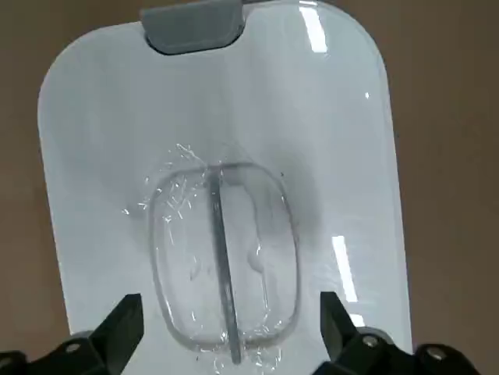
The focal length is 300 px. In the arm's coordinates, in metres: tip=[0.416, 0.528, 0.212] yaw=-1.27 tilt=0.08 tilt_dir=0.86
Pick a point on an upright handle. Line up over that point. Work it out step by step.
Upright handle: pixel (222, 266)
Where the gripper would land: (240, 270)
Offset right in the picture ≈ -0.012 m
Offset up in the picture ≈ 0.003 m
Picture right, in the arm's axes = (cos(yaw), sin(yaw)) = (cos(-1.27), sin(-1.27)) = (0.296, -0.955)
Picture up, in the arm's axes = (-sin(yaw), cos(yaw)) = (0.955, 0.296)
Move = offset right × picture right + offset up × picture up = -0.012 × (0.296, -0.955) + 0.003 × (0.955, 0.296) = (-0.001, 0.012) m
New position = tip + move = (0.416, 0.528) + (-0.001, 0.012) = (0.415, 0.540) m
Distance to move = √((-0.001)² + 0.012²) = 0.012 m
Lined up to begin with (within 0.02 m)? 0.012 < 0.02, so yes
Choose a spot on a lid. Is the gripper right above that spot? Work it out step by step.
Lid: pixel (101, 195)
Where the gripper would land: (240, 270)
Offset right in the picture ≈ -0.091 m
Offset up in the picture ≈ 0.049 m
Picture right, in the arm's axes = (cos(yaw), sin(yaw)) = (cos(-1.27), sin(-1.27)) = (0.296, -0.955)
Picture up, in the arm's axes = (-sin(yaw), cos(yaw)) = (0.955, 0.296)
Move = offset right × picture right + offset up × picture up = -0.091 × (0.296, -0.955) + 0.049 × (0.955, 0.296) = (0.020, 0.101) m
New position = tip + move = (0.416, 0.528) + (0.020, 0.101) = (0.436, 0.629) m
Distance to move = √(0.020² + 0.101²) = 0.103 m
Lined up (within 0.02 m)? 0.103 ≥ 0.02, so no
